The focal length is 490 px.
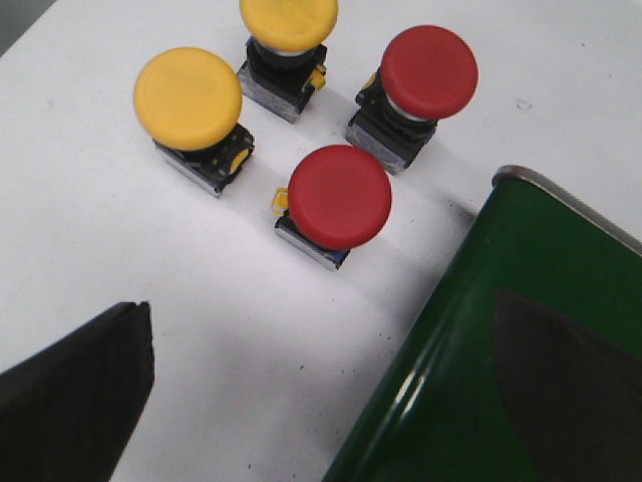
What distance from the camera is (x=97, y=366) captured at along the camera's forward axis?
0.262ft

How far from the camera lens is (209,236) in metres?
0.241

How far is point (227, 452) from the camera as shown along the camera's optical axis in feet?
0.732

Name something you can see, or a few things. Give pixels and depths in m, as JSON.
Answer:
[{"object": "white table", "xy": [101, 251], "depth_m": 0.234}]

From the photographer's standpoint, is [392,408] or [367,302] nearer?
[392,408]

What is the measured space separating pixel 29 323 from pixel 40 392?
0.187m

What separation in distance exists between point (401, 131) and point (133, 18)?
15.5 cm

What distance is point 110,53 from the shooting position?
25.5cm

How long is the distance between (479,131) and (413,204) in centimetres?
5.7

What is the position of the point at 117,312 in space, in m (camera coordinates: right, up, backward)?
(-0.037, -0.017, -0.090)

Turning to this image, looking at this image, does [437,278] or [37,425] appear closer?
[37,425]

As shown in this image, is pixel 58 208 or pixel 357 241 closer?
pixel 357 241

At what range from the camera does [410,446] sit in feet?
0.541

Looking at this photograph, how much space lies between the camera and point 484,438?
16.8 centimetres

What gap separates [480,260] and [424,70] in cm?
7.5

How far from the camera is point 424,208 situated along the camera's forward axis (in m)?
0.256

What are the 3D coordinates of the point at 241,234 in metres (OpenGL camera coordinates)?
(-0.040, -0.008, -0.243)

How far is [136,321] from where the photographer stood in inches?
3.71
